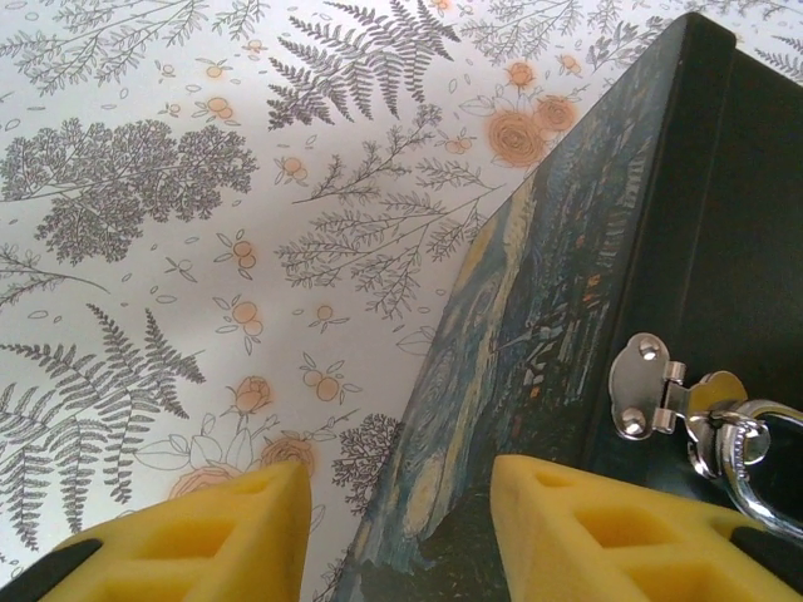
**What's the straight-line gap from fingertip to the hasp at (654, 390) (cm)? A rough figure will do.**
5

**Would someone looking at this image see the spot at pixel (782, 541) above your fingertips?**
no

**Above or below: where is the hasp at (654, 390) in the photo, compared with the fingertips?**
above

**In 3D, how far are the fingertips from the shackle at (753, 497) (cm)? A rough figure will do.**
7

